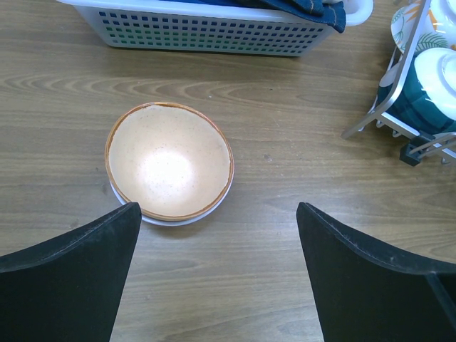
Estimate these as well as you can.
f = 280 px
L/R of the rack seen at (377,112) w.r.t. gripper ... right
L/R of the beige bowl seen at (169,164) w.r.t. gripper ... left
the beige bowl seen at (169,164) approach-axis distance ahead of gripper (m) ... 0.119
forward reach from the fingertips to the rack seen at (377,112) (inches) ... 6.7
